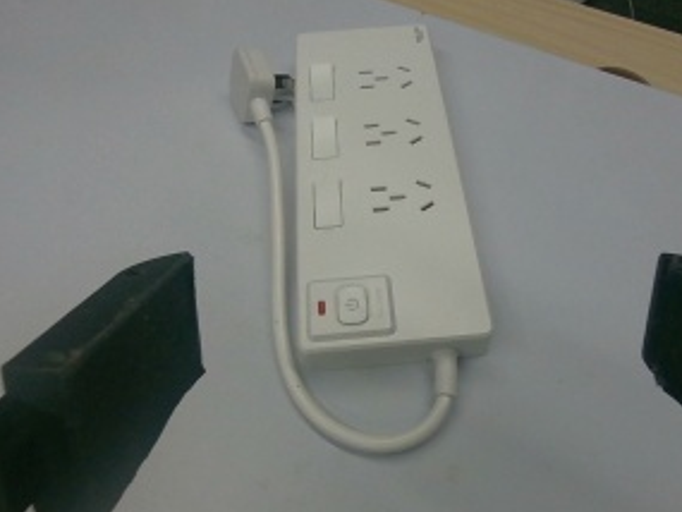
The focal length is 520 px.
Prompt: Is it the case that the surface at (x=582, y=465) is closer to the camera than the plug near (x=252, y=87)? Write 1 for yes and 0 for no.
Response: 1

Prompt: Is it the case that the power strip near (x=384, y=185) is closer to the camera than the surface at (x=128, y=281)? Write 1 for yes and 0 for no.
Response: 0

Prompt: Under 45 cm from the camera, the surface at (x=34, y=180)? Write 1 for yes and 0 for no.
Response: 1

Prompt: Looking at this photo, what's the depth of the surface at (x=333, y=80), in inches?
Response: 12.1

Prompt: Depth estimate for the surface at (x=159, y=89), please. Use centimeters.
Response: 34.9

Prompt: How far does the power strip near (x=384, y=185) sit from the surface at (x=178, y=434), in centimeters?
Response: 15.1

